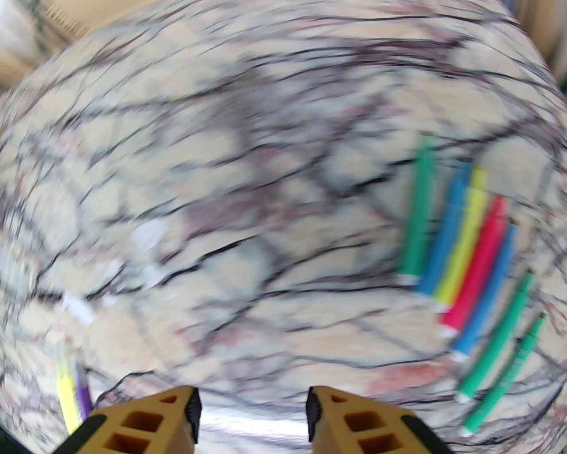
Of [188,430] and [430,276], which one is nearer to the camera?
[188,430]

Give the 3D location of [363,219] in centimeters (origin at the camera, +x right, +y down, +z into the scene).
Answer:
(7.9, -0.7, 20.8)

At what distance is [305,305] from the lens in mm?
206

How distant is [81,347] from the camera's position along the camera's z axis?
0.798 ft

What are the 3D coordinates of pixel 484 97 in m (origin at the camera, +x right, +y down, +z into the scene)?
(0.226, -0.131, 0.199)

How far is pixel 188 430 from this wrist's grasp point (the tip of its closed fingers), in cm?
3.2

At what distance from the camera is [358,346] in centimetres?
19.1

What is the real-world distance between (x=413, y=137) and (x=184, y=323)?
0.787ft

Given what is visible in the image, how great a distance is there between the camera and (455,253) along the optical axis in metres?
0.174

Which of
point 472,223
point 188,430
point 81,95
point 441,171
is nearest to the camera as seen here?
point 188,430

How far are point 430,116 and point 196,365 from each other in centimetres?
28.6

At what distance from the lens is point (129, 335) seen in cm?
23.4

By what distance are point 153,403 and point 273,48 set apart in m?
0.303

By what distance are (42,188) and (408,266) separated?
0.403 metres

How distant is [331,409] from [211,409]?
174 millimetres

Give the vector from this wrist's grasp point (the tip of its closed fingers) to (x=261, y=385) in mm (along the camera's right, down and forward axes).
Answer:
(2, 68, 111)

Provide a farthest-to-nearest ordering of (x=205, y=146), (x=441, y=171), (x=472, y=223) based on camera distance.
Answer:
1. (x=205, y=146)
2. (x=441, y=171)
3. (x=472, y=223)

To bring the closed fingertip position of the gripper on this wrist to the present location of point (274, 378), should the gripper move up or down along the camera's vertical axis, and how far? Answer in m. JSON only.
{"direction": "down", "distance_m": 0.061}

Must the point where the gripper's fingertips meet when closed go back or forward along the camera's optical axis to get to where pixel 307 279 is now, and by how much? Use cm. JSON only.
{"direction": "forward", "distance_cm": 12.0}

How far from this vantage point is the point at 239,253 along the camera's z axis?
0.738 ft

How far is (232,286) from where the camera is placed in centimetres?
22.1

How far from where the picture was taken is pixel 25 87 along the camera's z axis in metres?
0.400

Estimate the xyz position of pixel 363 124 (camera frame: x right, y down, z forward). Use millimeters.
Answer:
(88, -86, 222)

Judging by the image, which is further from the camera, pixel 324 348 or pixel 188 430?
pixel 324 348

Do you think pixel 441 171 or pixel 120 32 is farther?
pixel 120 32

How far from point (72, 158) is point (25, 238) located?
4.94 inches

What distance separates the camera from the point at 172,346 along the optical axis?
22.2 cm
